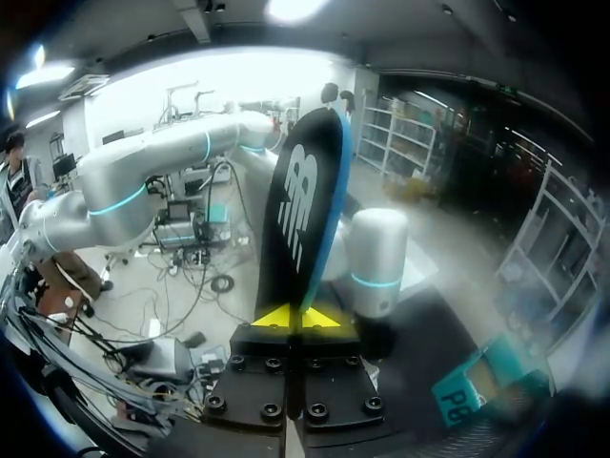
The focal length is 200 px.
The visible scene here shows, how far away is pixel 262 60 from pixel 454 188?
16.301 ft

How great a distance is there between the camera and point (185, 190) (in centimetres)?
204.3

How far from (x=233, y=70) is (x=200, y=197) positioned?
122.89 inches

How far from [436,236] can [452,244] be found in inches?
11.88

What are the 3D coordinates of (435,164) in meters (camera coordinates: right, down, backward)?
(2.438, -1.189, -2.854)

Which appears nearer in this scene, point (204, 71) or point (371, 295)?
point (371, 295)

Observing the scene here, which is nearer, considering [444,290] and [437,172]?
[444,290]

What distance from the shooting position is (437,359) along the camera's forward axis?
0.453m

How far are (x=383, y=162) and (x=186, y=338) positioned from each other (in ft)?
15.203

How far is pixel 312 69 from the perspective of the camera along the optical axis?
3.545 meters

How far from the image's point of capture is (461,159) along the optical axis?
2904mm

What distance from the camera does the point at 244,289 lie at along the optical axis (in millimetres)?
1564

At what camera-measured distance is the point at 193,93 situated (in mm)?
2799

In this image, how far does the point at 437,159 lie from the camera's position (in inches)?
109.82

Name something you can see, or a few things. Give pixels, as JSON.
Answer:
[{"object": "insole", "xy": [306, 210]}]

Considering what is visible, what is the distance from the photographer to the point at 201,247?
1.859 meters

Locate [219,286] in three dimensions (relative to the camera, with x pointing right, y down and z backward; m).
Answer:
(-0.663, 0.466, -1.557)

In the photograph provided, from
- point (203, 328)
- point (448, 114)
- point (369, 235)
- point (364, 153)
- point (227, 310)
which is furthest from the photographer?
point (364, 153)
